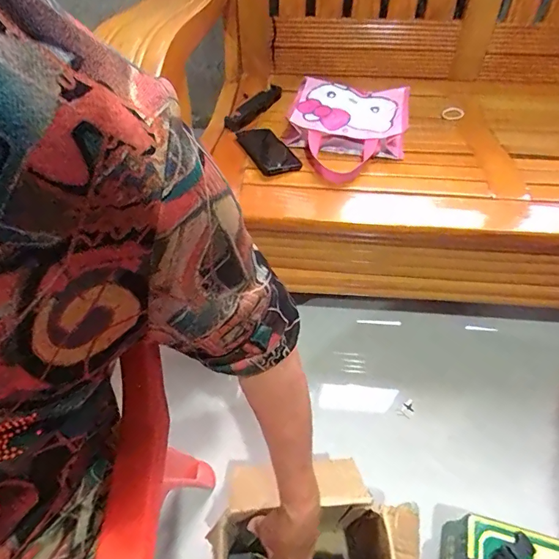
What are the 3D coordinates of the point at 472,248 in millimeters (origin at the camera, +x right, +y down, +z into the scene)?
(327, -53, 707)

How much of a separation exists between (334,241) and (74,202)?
0.613 metres

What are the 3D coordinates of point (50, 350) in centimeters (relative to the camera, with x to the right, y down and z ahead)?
(-9.9, 3.1, 18.0)

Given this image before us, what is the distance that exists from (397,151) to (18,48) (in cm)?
76.9

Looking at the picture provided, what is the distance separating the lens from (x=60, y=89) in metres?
0.150

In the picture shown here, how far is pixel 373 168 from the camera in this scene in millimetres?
782

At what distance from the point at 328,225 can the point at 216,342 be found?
451mm

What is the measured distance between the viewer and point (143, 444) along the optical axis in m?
0.300

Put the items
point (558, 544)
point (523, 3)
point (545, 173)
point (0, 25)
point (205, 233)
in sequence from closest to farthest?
point (0, 25)
point (205, 233)
point (558, 544)
point (545, 173)
point (523, 3)

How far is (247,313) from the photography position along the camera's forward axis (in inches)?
11.28

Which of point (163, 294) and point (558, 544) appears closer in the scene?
point (163, 294)

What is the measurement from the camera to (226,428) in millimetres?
838

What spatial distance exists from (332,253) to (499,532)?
0.499 metres

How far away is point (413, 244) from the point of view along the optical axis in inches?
28.54

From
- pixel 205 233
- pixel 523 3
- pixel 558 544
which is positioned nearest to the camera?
pixel 205 233

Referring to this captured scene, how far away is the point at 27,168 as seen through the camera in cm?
14.9

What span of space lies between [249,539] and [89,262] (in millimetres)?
494

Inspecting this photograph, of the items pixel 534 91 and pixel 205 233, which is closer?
pixel 205 233

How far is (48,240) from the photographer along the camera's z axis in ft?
0.528

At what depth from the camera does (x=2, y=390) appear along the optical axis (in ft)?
0.568

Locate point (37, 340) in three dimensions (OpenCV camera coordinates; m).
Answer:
(-0.101, 0.025, 0.173)

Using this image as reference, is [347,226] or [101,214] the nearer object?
[101,214]

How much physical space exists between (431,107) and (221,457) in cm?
93.3
